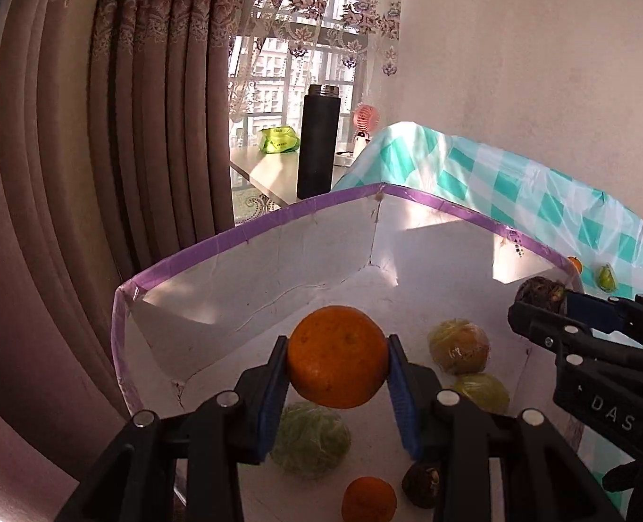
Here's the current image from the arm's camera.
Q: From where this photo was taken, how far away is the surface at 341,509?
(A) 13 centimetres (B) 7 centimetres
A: A
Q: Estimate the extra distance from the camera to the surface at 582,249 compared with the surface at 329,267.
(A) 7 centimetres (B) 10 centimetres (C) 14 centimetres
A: B
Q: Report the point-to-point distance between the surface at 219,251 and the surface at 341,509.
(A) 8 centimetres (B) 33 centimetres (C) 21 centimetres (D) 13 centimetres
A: C
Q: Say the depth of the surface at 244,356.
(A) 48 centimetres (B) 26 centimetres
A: B
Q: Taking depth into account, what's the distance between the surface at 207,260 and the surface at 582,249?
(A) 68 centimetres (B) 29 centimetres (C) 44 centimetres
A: A
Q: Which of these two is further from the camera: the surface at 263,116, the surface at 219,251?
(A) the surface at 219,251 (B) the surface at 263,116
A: B
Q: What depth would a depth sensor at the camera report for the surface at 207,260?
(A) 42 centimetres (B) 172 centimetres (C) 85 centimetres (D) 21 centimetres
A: D
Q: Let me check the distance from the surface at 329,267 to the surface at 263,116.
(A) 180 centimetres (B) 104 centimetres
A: B
